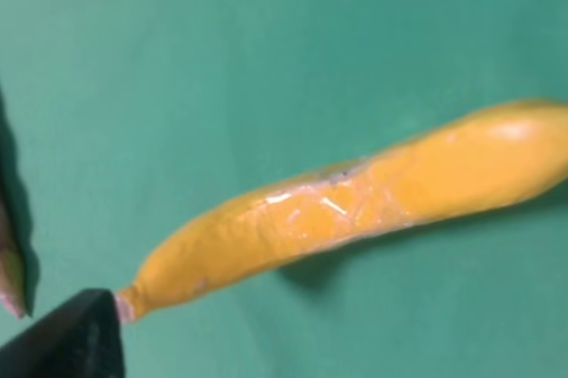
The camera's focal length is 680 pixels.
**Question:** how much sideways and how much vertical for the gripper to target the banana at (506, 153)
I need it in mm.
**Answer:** 39 mm right; 0 mm up

